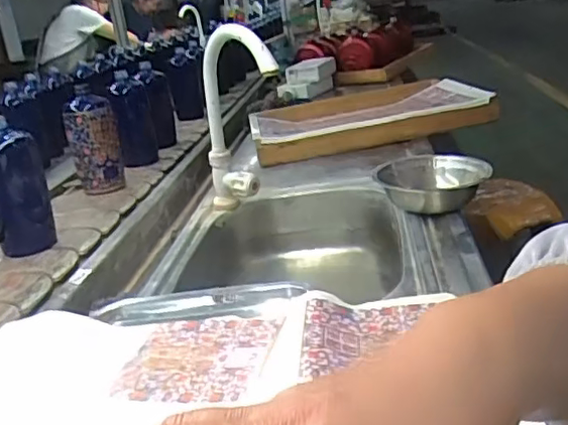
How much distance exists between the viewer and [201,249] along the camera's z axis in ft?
3.143

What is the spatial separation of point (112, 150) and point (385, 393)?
100.2cm

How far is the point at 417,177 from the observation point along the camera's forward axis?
92.6 centimetres

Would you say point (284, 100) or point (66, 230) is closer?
point (66, 230)

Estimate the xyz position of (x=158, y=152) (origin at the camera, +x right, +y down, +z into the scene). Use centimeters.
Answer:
(-27.5, -13.3, 137.4)

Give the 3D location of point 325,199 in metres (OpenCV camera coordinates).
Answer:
(0.072, -0.022, 1.053)

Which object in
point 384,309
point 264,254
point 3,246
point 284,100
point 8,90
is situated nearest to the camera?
point 384,309

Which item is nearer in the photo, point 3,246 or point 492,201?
point 3,246

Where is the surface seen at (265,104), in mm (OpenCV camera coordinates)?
(-51, -315, 1783)

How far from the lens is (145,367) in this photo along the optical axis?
0.594 metres

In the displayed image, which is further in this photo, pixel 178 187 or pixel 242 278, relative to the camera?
pixel 178 187

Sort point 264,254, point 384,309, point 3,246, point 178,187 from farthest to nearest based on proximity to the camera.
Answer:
1. point 178,187
2. point 264,254
3. point 3,246
4. point 384,309

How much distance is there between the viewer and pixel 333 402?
0.206 m

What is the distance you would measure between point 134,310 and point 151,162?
685 millimetres

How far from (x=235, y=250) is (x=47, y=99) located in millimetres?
709

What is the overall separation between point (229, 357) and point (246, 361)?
20mm

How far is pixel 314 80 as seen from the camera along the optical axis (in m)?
1.989

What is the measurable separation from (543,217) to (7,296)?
122.4 cm

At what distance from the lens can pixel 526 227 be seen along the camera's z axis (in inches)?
57.58

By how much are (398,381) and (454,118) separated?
106.2cm

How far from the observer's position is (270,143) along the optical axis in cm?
120.7

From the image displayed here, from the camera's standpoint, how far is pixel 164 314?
0.679 m

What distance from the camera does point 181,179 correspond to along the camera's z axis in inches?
46.09
